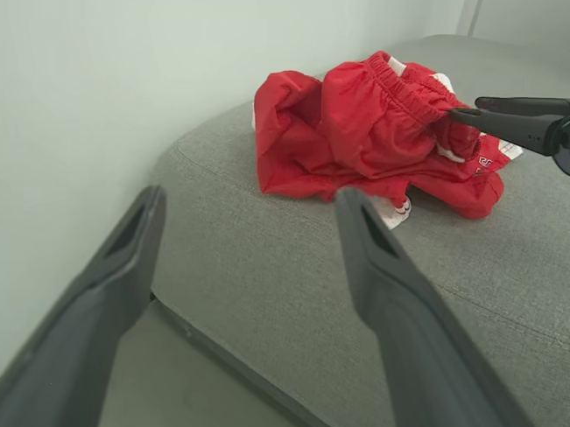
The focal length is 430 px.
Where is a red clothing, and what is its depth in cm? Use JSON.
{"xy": [355, 128], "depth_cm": 35.5}
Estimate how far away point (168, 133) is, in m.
0.610
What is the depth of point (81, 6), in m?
0.436
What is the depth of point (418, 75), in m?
0.367
